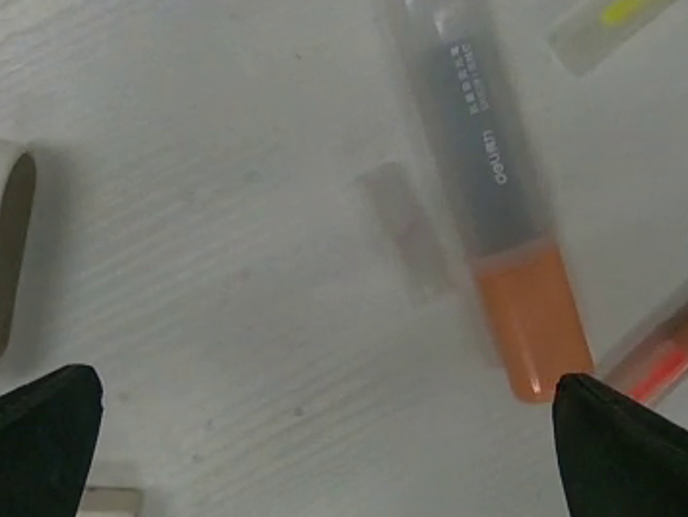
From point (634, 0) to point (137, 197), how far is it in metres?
0.138

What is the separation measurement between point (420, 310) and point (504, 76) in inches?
2.60

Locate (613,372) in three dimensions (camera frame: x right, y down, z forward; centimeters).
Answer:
(7.9, 3.4, 22.2)

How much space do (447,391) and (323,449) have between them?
0.040 metres

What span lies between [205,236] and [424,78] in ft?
0.230

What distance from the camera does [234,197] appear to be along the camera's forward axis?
20.0cm

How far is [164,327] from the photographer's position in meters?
0.206

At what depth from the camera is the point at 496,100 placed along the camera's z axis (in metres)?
0.197

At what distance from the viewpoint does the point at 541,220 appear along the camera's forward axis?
19.7 cm

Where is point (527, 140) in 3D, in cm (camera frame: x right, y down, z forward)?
(4.9, -3.1, 20.4)

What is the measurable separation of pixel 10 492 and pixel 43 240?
10.0 centimetres

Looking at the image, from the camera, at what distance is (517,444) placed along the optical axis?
0.224 m

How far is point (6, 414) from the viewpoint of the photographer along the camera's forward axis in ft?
0.371

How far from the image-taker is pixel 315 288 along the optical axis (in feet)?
0.682

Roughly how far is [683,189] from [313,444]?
127 mm

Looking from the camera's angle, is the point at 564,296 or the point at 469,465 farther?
the point at 469,465

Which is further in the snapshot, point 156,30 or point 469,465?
point 469,465

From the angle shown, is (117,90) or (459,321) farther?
(459,321)

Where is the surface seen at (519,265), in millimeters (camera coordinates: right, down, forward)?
(46, 2, 197)

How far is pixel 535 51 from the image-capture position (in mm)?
200

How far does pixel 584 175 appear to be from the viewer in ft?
0.683
